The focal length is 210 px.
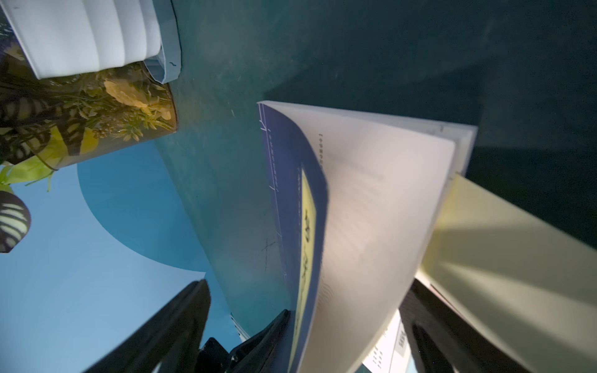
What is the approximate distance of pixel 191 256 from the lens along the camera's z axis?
681mm

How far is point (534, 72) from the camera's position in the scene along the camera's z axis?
6.2 cm

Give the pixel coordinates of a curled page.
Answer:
[372, 210]

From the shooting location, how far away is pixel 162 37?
8.88 inches

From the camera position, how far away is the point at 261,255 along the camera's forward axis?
11.10 inches

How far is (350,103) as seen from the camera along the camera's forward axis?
0.109 m

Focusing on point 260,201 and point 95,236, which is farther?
point 95,236

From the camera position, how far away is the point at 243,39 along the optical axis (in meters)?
0.155

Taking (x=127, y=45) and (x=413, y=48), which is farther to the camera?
(x=127, y=45)

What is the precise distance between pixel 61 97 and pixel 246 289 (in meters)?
0.386

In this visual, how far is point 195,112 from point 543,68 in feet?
1.022

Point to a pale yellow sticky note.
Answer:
(501,258)

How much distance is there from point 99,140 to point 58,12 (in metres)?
0.172

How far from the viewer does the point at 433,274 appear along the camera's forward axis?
0.090 metres

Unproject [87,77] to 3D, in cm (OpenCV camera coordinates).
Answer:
(-27.5, -12.4, 27.3)

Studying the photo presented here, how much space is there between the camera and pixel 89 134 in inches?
11.62

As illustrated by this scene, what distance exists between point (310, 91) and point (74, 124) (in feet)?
1.132

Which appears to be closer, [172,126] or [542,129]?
[542,129]

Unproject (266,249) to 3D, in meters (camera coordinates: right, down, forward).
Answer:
(-0.038, 0.079, 0.257)
